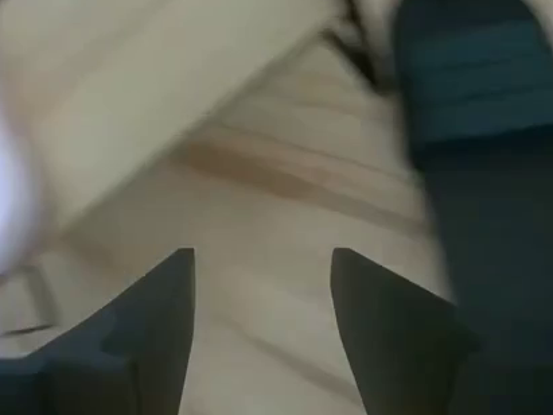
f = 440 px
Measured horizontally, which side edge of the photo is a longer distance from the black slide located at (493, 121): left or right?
left

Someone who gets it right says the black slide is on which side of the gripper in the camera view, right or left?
right

